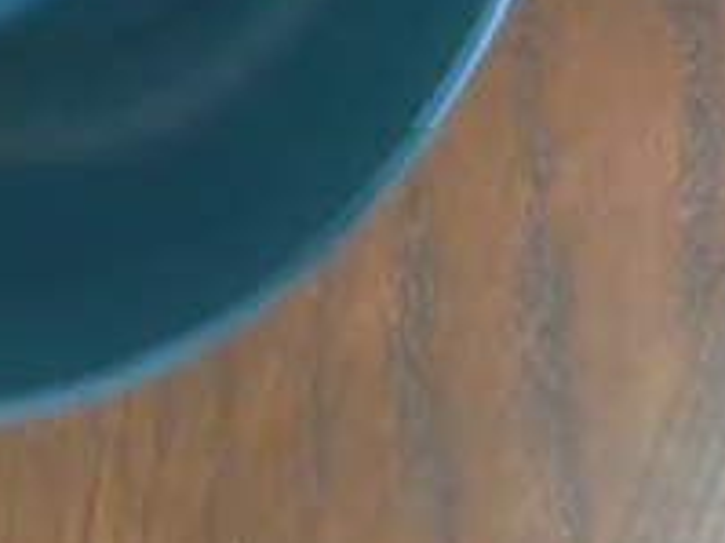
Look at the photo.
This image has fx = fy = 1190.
Of the two, the surface at (103, 318) and the surface at (384, 406), which is closest to the camera? -> the surface at (103, 318)
Check: the surface at (85, 388) nearer than 20 centimetres to camera? (Y/N) -> Y
Order the surface at (315, 202) and the surface at (96, 165) by distance to the camera: which is closest? -> the surface at (315, 202)
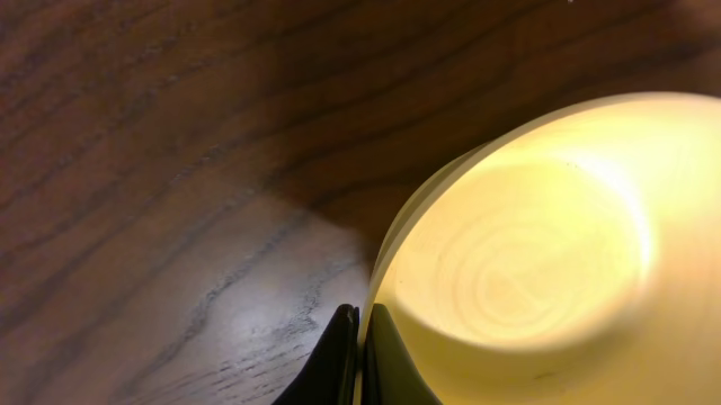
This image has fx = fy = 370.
Of the two, the surface at (133, 42) and the surface at (530, 326), which is closest to the camera? -> the surface at (133, 42)
Check: the surface at (29, 379) nearer than 20 centimetres to camera? (Y/N) -> Y
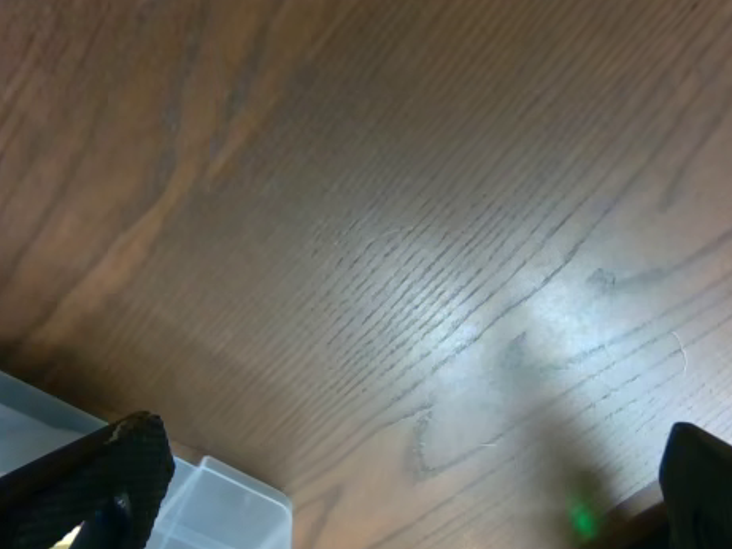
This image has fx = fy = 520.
Of the two, the surface at (210, 173) and the surface at (505, 378), which is closest to the camera? -> the surface at (210, 173)
Check: the surface at (319, 484) nearer than 60 centimetres to camera? (Y/N) -> Y
